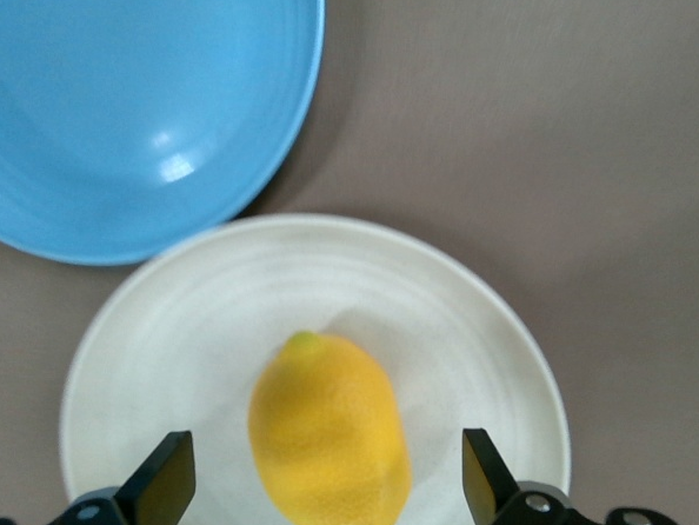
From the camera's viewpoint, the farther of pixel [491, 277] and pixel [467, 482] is pixel [491, 277].
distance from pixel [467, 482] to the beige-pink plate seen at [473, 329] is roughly 6 cm
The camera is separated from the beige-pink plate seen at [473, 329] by 19 cm.
